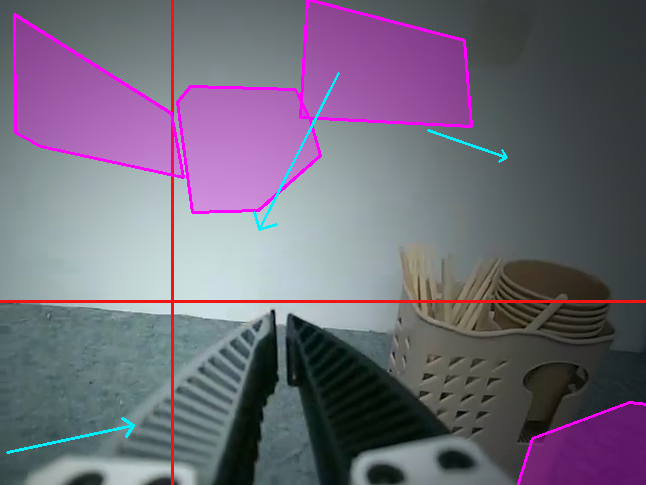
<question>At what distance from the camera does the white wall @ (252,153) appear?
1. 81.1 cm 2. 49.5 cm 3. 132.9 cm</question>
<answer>2</answer>
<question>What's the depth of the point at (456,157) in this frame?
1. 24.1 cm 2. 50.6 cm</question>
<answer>2</answer>
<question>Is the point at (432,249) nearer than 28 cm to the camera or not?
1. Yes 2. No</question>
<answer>2</answer>
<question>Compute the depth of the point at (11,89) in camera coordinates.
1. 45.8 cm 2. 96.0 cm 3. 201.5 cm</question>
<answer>1</answer>
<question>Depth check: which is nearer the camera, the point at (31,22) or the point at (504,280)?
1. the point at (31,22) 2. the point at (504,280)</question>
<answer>2</answer>
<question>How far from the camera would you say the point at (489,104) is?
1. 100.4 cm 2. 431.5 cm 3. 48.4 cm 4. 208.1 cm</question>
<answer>3</answer>
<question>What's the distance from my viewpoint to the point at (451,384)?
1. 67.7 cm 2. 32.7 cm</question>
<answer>2</answer>
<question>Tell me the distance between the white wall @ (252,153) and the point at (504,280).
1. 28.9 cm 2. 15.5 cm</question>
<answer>1</answer>
